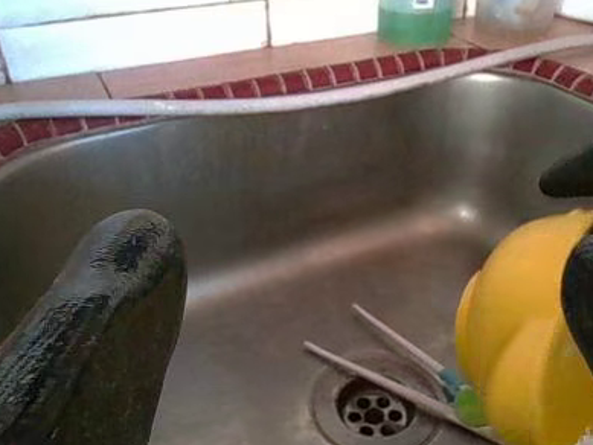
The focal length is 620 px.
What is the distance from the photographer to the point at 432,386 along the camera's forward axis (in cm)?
40.3

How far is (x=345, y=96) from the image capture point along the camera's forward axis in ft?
1.399

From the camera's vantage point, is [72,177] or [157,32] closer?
[72,177]

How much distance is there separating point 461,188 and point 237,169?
0.656 feet

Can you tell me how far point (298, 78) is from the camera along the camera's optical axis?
44.2 centimetres

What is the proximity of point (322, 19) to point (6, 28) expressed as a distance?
0.768 feet

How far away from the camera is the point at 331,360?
419 mm

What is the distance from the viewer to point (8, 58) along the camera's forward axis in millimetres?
425

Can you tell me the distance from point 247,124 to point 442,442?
0.788ft

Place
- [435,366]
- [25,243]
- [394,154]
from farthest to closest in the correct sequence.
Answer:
[394,154] → [435,366] → [25,243]

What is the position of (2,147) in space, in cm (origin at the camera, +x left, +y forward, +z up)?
(16.6, 36.0, 4.3)

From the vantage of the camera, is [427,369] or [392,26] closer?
[427,369]

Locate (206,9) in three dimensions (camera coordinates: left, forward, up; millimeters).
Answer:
(66, 466, 158)

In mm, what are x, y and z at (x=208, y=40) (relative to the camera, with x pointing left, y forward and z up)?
(67, 477, 139)

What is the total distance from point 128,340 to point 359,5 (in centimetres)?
49.0

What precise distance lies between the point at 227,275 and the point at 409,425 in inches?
6.87

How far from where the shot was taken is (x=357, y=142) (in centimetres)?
46.1

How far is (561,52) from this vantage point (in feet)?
1.570

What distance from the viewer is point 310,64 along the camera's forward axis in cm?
46.5

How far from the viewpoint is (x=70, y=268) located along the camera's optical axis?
8.3 cm

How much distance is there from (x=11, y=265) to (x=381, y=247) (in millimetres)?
280

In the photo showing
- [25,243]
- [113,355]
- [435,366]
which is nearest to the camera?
[113,355]

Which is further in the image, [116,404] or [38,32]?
[38,32]
